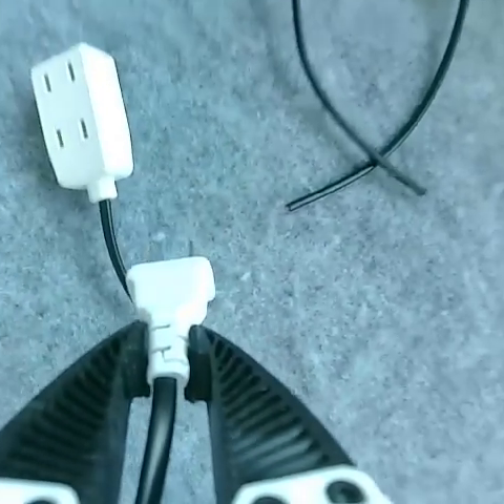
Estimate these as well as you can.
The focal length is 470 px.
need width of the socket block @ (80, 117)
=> approx. 34 millimeters
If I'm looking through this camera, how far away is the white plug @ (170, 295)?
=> approx. 131 millimeters
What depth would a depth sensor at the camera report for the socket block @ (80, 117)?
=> approx. 184 millimeters
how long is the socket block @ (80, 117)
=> approx. 59 millimeters
